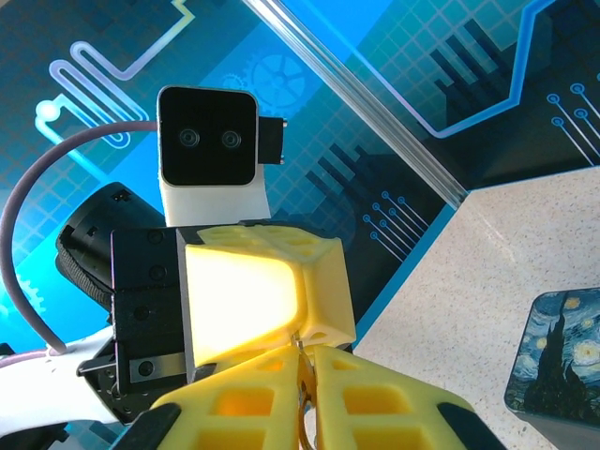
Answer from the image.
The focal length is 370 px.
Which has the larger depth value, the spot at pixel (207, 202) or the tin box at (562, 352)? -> The tin box at (562, 352)
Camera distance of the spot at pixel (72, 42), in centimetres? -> 69.9 centimetres
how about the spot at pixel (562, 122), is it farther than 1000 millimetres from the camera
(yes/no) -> No
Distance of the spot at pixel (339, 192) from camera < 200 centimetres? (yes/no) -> Yes
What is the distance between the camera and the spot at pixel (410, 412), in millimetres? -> 62 millimetres
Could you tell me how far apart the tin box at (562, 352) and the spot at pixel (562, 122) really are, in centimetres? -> 41.3 centimetres
